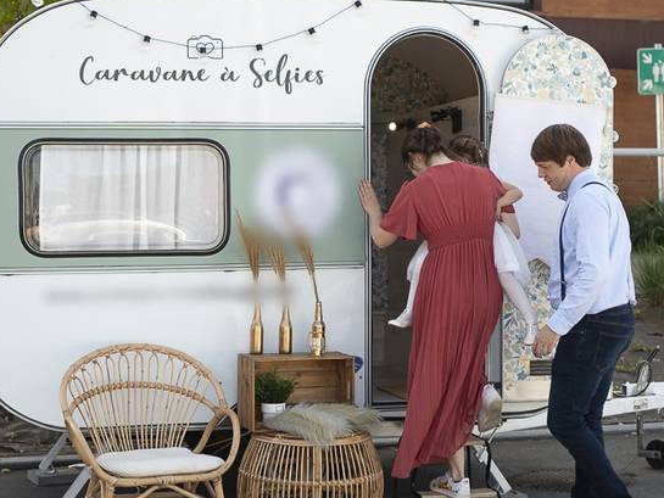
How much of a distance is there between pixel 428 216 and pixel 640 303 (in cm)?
576

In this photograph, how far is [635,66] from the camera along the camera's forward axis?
17.8m

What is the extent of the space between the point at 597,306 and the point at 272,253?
1.85 m

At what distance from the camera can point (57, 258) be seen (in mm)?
6854

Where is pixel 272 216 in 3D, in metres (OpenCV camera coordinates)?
(-0.32, -0.17, 7.15)

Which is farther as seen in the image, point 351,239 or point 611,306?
point 351,239

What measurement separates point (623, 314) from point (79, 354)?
2697 mm

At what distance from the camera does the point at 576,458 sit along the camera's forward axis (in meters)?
6.25

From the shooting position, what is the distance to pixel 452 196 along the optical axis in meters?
6.76

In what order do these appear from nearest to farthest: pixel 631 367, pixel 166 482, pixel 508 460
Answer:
pixel 166 482
pixel 508 460
pixel 631 367

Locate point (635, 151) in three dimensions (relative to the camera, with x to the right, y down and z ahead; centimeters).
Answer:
(299, -96, 1341)

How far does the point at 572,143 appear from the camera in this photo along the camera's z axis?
6236 mm

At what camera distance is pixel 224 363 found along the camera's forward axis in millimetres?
7088

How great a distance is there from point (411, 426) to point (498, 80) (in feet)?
6.48

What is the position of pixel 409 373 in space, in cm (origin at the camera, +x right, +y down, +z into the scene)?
(40, 63, 690)

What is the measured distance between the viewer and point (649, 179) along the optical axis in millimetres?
17070

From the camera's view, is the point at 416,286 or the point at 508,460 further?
the point at 508,460

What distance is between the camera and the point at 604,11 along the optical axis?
17764 mm

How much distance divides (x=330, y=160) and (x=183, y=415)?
5.10ft

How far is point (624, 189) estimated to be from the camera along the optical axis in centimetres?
1702

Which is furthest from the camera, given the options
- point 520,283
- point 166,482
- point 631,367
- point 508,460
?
point 631,367

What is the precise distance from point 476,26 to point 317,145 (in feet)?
3.61

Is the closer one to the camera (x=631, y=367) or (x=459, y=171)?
(x=459, y=171)
